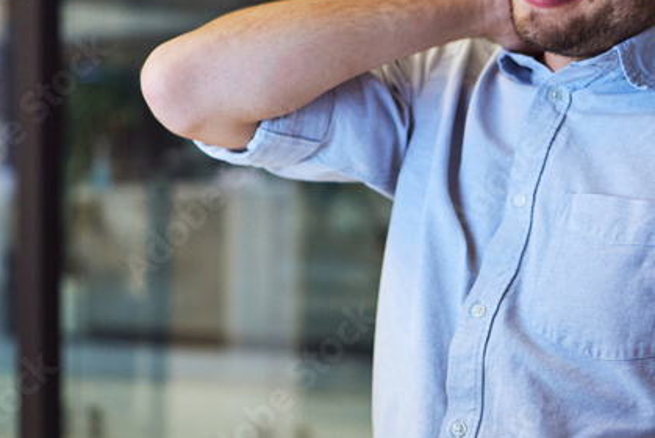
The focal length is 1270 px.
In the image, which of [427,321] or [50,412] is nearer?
[427,321]

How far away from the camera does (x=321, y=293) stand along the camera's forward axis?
2.81 meters

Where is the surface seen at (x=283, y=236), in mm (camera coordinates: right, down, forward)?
(-97, 40, 2849)

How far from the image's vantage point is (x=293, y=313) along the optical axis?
2.85 meters

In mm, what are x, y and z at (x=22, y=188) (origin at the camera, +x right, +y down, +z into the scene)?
(-664, -67, 2787)

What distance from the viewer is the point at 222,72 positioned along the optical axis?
152 centimetres

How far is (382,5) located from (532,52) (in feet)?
0.62

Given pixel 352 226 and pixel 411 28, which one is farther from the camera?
pixel 352 226

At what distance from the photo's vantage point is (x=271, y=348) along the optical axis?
2875 mm

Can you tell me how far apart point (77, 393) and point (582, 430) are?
1939 mm

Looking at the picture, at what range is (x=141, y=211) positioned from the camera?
296 centimetres

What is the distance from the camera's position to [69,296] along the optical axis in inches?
120

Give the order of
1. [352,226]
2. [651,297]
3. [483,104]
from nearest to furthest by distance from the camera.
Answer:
[651,297], [483,104], [352,226]

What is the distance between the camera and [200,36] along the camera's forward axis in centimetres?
155

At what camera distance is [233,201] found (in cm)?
289

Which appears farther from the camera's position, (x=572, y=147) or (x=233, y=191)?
(x=233, y=191)

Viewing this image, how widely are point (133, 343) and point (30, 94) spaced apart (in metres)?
0.66

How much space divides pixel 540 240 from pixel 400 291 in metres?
0.21

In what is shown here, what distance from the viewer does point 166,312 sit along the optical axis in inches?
119

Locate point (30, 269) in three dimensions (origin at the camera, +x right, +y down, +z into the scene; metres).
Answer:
(-0.65, 0.11, 2.81)

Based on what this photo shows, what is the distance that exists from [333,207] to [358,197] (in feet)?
0.25

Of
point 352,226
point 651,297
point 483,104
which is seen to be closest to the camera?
point 651,297

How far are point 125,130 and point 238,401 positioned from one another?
0.67 meters
